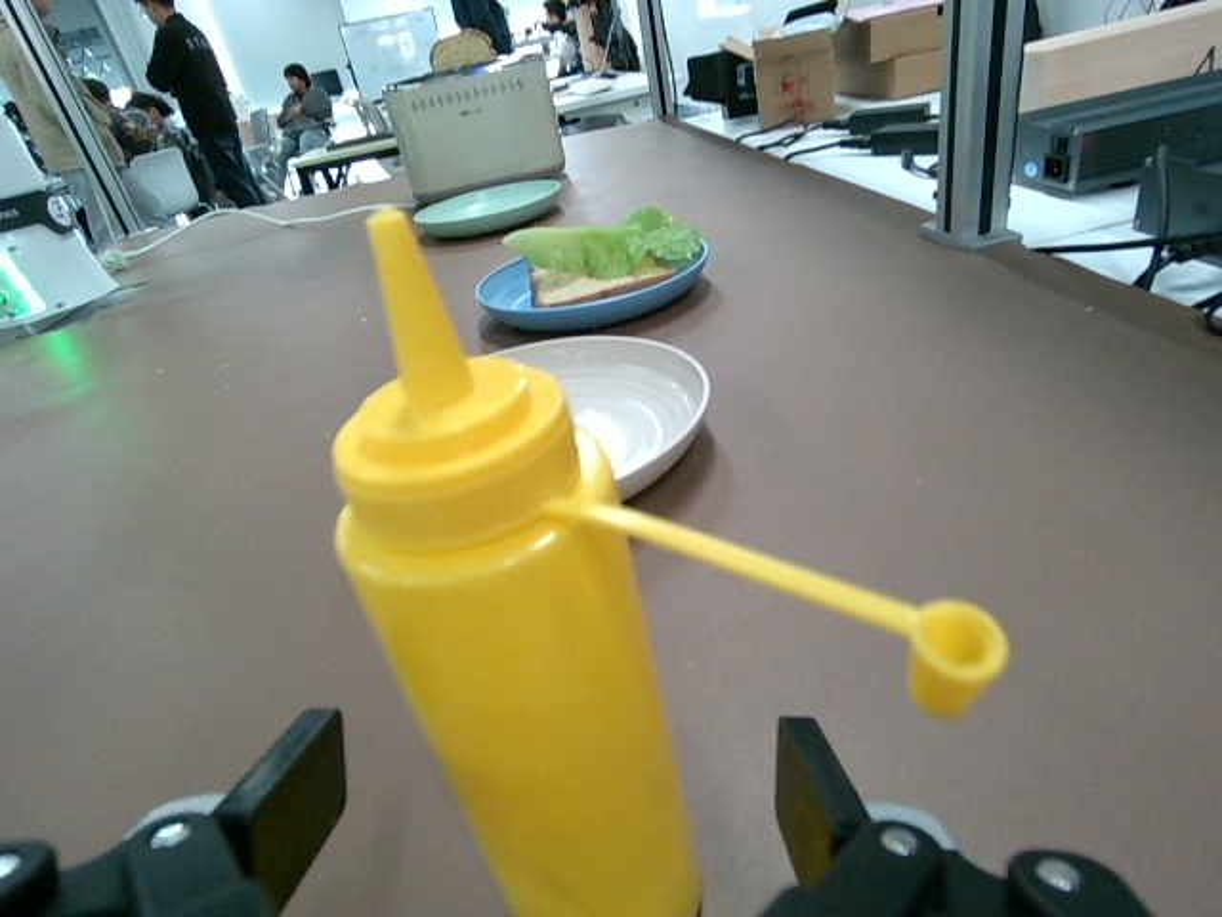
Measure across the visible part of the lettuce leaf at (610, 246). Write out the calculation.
Real span ≈ 14.5 cm
Edges: (529, 260), (694, 232)
Span in pixels = √((694 − 529)² + (260 − 232)²) = 167 px
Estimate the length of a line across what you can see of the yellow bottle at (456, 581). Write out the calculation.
Real span ≈ 4.3 cm
Edges: (362, 602), (627, 544)
Span in pixels = √((627 − 362)² + (602 − 544)²) = 271 px
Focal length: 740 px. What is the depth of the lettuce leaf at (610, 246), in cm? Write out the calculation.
Depth = focal length × real span / span in pixels = 740 × 14.5 / 167 = 64.3 cm
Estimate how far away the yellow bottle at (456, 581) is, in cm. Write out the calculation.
Depth = focal length × real span / span in pixels = 740 × 4.3 / 271 = 11.7 cm
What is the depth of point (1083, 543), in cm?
27.8
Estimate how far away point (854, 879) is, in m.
0.095
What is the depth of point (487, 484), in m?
0.102
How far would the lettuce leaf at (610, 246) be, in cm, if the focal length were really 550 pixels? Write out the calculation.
Depth = focal length × real span / span in pixels = 550 × 14.5 / 167 = 47.8 cm
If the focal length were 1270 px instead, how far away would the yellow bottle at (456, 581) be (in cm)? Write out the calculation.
Depth = focal length × real span / span in pixels = 1270 × 4.3 / 271 = 20.2 cm
